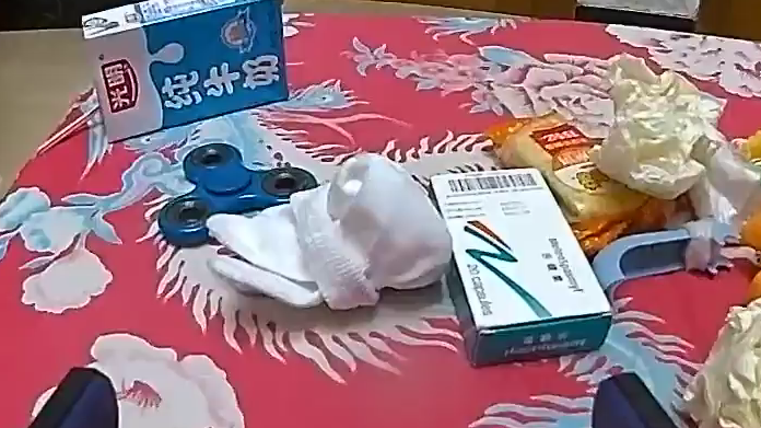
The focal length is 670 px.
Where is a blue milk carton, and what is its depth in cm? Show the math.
Pixel: (192, 73)
Edges: (97, 78), (283, 38)
Size in pixels = √((283 - 97)² + (78 - 38)²) = 190 px
Real size ≈ 10.4 cm
Distance from the camera = focal length · real size / size in pixels = 670 · 10.4 / 190 = 36.7 cm
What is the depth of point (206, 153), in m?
0.327
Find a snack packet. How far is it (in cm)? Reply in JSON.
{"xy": [570, 166], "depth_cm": 28.3}
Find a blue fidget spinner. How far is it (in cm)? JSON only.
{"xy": [236, 188], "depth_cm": 29.6}
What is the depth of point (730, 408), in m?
0.166
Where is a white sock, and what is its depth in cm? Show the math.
Pixel: (356, 243)
Edges: (234, 285), (434, 203)
Size in pixels = √((434 - 234)² + (285 - 203)²) = 216 px
Real size ≈ 7.4 cm
Distance from the camera = focal length · real size / size in pixels = 670 · 7.4 / 216 = 23.0 cm
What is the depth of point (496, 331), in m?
0.214
